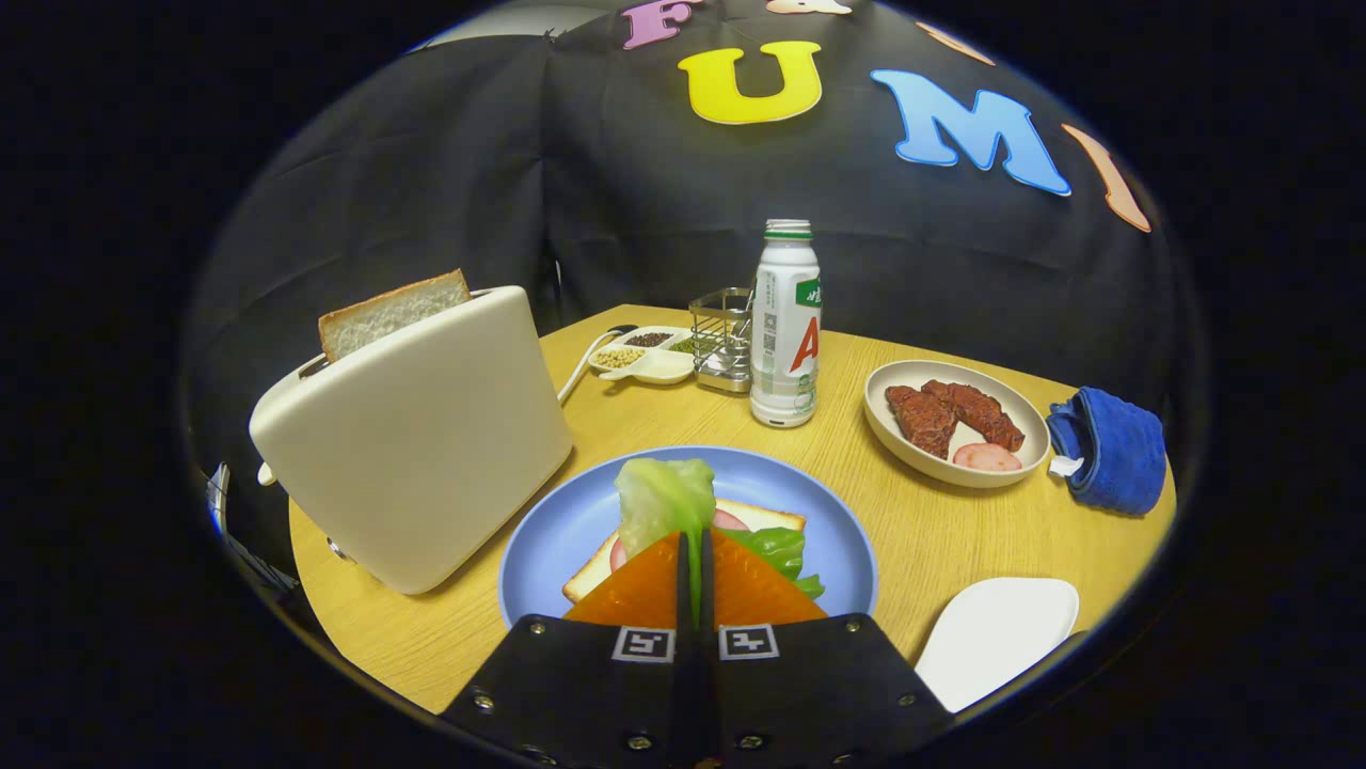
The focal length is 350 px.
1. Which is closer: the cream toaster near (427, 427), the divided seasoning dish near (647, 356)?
the cream toaster
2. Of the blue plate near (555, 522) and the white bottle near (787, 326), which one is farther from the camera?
the white bottle
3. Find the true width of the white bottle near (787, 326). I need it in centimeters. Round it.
6 centimeters
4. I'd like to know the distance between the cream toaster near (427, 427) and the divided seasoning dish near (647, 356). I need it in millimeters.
315 millimeters
